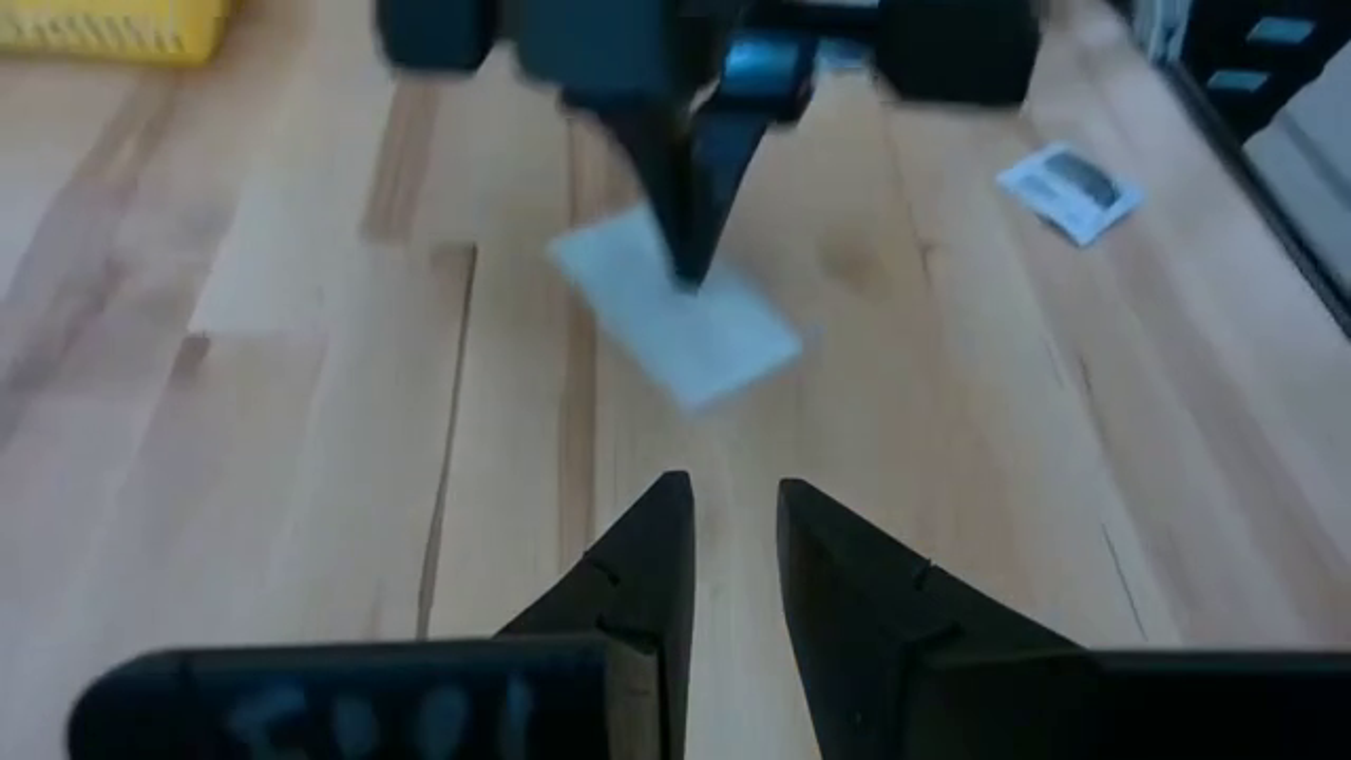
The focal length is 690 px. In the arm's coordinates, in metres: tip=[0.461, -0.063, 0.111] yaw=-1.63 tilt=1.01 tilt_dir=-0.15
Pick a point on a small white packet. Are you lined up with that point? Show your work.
Small white packet: pixel (1062, 186)
Where the gripper would land, going straight down: (671, 668)
Offset right in the picture ≈ 0.178 m
Offset up in the picture ≈ 0.213 m
Picture right, in the arm's axes = (cos(yaw), sin(yaw)) = (cos(-1.63), sin(-1.63)) = (-0.059, -0.998)
Picture up, in the arm's axes = (-sin(yaw), cos(yaw)) = (0.998, -0.059)
Move = offset right × picture right + offset up × picture up = 0.178 × (-0.059, -0.998) + 0.213 × (0.998, -0.059) = (0.202, -0.190) m
New position = tip + move = (0.461, -0.063) + (0.202, -0.190) = (0.663, -0.253) m
Distance to move = √(0.202² + (-0.190)²) = 0.277 m
Lined up (within 0.02 m)? 0.277 ≥ 0.02, so no
